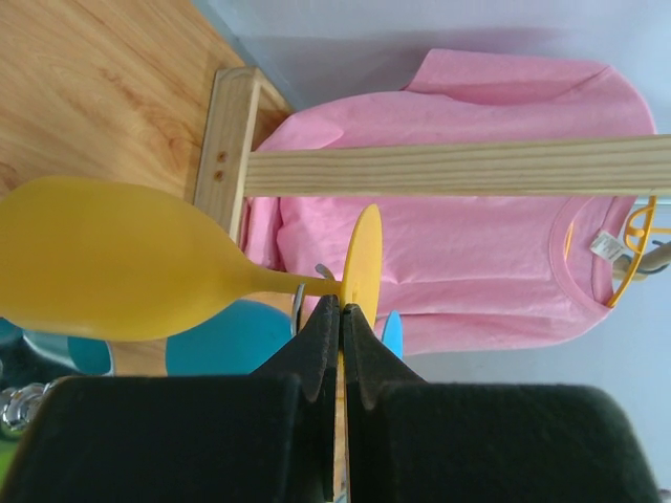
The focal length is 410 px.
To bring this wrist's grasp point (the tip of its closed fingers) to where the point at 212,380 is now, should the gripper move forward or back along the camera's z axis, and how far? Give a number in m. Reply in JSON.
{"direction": "back", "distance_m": 0.115}

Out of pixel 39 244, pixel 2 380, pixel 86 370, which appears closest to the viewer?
pixel 39 244

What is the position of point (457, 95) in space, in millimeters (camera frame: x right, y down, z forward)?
(143, -198, 505)

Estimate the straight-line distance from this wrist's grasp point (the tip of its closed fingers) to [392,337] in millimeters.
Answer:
154

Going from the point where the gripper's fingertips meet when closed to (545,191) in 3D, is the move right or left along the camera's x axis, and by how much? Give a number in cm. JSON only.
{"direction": "right", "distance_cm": 17.5}

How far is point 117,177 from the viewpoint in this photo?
13.83 inches

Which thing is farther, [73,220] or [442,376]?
[442,376]

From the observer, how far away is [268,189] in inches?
17.21

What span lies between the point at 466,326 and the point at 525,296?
0.100m

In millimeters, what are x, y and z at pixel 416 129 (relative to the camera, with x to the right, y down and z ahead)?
(95, -160, 521)

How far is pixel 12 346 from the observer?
268mm

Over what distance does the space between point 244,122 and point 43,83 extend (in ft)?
0.616

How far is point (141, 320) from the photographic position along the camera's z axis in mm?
170

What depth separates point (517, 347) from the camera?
62.1 centimetres

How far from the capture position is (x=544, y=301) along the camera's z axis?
577 millimetres

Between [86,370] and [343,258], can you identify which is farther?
[343,258]

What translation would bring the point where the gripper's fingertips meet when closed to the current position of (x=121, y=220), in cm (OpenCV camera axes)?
(-9.5, -3.3, 2.6)

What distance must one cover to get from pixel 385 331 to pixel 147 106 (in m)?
0.302

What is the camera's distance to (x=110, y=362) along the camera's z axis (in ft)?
1.078

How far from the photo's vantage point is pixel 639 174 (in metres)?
0.326

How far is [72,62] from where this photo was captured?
0.308 meters

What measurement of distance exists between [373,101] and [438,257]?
0.769 ft

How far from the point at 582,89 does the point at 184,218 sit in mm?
483

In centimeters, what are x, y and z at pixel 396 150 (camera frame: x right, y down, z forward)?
(5.3, -10.1, 39.3)

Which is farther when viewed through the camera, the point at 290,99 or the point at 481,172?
the point at 290,99

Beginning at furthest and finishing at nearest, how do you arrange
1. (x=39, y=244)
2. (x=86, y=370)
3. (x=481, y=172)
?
(x=481, y=172) > (x=86, y=370) > (x=39, y=244)

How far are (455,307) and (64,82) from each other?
1.745ft
